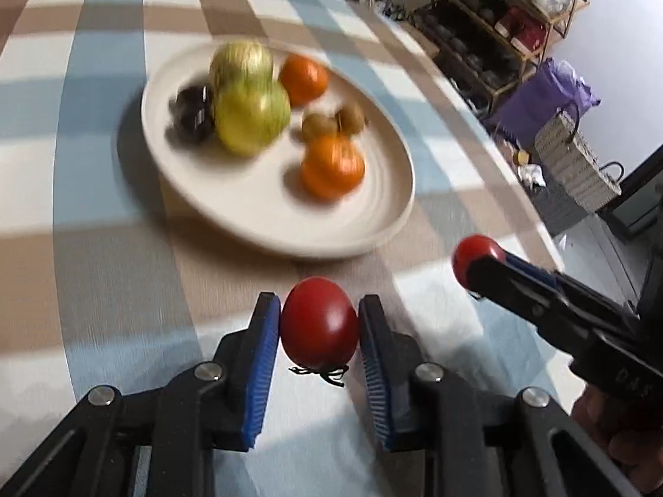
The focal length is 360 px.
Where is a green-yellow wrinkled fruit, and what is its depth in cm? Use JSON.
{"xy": [252, 109], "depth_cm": 23.0}
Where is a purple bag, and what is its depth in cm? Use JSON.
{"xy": [555, 83], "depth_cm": 138.5}
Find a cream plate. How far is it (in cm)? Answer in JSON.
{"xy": [255, 199], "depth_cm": 25.4}
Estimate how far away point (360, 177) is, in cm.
27.0
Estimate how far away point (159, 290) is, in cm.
19.3
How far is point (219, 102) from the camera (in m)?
0.236
